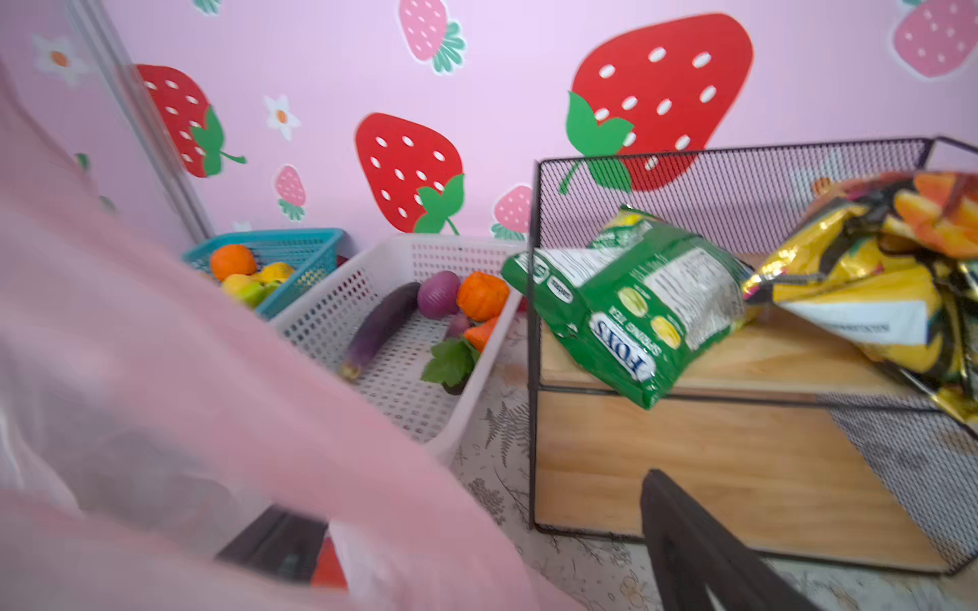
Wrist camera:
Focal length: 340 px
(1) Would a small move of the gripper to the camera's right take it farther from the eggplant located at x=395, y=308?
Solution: yes
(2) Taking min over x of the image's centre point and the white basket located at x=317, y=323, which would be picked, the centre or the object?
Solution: the object
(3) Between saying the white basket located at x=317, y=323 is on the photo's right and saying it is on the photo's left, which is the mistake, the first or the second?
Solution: the first
